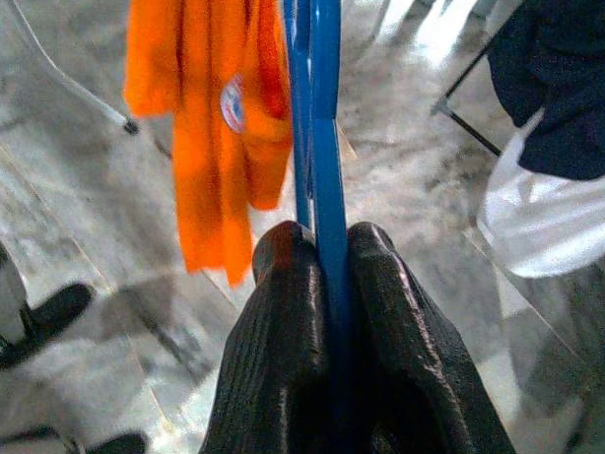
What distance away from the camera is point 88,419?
67.4 cm

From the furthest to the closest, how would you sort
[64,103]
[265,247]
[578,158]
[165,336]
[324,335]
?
[64,103], [165,336], [578,158], [265,247], [324,335]

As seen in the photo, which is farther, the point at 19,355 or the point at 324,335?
the point at 19,355

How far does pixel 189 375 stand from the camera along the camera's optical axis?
0.74 m

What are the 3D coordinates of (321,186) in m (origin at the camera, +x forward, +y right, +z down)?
(0.083, 0.004, -0.008)

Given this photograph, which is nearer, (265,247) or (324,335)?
(324,335)

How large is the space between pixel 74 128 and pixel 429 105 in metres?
0.97

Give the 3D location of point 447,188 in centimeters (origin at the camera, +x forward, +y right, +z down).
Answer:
(108.9, 39.7, -10.5)

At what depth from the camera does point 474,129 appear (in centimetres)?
120.8

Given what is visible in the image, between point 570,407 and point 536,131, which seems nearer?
point 536,131

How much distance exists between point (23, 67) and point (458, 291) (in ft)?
3.83

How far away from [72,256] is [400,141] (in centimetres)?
85.9

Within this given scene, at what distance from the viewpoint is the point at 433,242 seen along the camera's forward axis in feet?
3.29

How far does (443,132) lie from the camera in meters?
1.18

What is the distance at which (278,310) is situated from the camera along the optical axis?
0.206 feet

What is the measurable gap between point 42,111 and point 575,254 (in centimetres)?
113.3

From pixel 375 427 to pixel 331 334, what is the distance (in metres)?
0.02

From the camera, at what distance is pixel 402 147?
1113mm

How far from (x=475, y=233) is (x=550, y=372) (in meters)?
0.36

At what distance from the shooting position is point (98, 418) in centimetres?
67.8

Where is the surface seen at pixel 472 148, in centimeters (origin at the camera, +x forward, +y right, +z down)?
(118.0, 50.4, -23.3)

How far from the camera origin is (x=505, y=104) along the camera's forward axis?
2.420 feet

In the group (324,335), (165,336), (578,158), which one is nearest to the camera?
(324,335)
